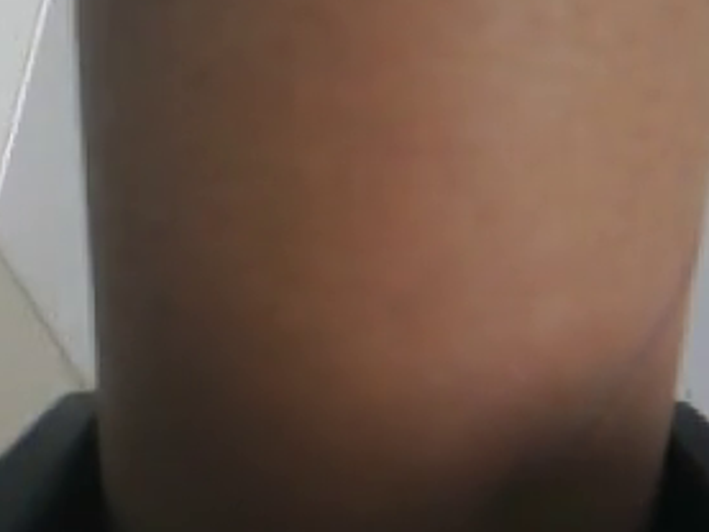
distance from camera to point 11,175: 100.6 cm
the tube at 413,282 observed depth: 7.4 cm
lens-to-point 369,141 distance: 7.0 cm
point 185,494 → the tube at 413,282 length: 2.6 cm
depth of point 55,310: 96.2 cm
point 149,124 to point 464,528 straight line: 3.4 cm
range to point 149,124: 7.5 cm
